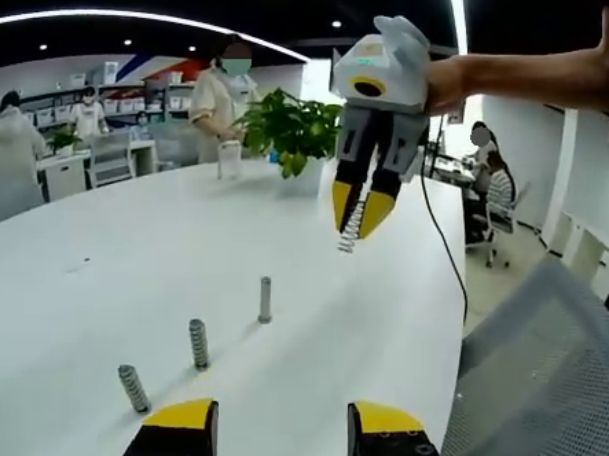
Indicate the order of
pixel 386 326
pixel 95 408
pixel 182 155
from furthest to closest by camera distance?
pixel 182 155 → pixel 386 326 → pixel 95 408

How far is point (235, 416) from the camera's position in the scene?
0.206 meters

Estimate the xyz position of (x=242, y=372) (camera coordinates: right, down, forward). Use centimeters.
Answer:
(-6.1, 14.2, 25.6)

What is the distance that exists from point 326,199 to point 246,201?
0.251 metres

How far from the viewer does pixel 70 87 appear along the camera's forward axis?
11.734ft

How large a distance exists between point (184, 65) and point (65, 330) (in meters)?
6.889

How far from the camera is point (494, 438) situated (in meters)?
0.199

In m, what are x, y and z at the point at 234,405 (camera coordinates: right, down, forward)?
(-0.062, 0.157, 0.218)

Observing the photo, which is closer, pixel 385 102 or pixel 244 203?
pixel 385 102

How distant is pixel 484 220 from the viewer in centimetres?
255.5

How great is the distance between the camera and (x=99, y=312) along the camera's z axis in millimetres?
300

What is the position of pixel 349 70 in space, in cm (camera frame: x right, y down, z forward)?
(3.8, -12.9, 20.9)

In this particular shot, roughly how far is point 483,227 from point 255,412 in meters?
3.190

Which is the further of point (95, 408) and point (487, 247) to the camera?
point (487, 247)

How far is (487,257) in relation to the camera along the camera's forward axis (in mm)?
2744

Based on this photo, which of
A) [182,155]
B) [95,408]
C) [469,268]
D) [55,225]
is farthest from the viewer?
[182,155]

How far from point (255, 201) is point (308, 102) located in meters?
0.344

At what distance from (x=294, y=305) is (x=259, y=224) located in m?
0.301

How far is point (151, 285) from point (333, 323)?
0.872ft

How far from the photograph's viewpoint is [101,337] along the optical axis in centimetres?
26.2

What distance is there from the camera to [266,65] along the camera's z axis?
20.521 feet

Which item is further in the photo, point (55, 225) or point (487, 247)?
point (487, 247)

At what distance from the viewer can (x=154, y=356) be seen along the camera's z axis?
25.5 cm
